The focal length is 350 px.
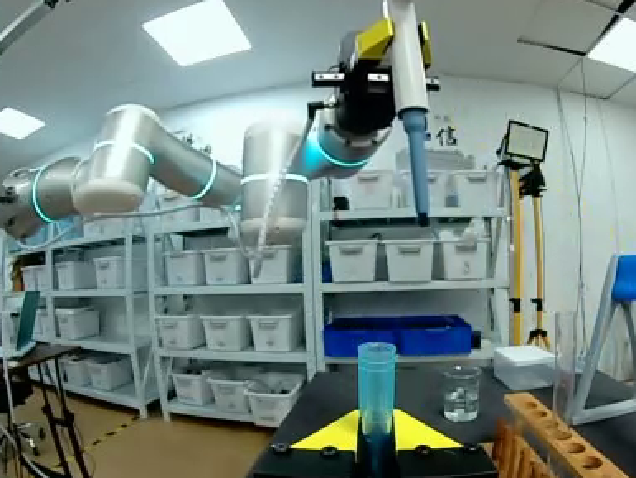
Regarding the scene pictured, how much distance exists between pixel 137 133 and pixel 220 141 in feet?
8.205

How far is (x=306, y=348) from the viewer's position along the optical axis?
1.997 meters

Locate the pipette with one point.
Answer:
(408, 76)

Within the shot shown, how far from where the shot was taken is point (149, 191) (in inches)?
92.76

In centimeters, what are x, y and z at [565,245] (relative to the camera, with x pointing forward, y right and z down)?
(221.1, 189.8, -0.7)

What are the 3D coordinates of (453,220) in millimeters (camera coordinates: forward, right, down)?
(2067, 838, -128)

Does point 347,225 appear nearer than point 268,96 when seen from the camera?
Yes

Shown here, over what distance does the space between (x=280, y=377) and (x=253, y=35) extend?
2.356 metres

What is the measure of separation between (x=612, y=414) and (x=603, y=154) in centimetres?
293.4

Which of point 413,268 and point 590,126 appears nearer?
point 413,268

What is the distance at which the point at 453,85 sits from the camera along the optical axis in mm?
2543

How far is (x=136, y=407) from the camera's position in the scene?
2.184m

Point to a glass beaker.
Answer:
[460,392]

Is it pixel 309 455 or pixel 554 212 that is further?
pixel 554 212

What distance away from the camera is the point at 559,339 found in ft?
0.825

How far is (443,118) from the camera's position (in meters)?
2.523

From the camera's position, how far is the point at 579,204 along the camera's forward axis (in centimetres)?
222.0

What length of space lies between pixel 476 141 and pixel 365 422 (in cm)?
276.8

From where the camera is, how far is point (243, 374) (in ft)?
7.661
